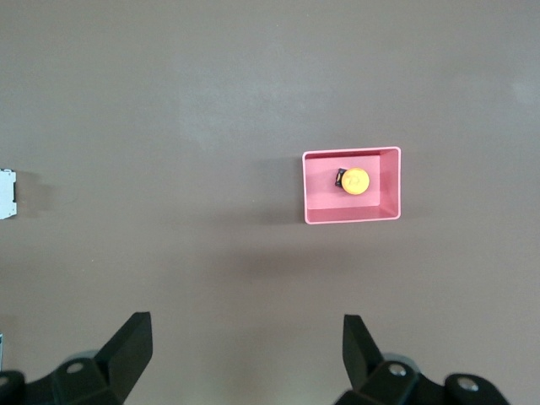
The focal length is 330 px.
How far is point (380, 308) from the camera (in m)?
0.59
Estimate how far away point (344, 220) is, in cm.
49.5
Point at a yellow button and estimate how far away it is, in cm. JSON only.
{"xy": [355, 180], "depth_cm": 46.9}
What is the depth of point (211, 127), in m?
0.54
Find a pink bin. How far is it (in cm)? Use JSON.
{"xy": [329, 204], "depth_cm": 55.7}
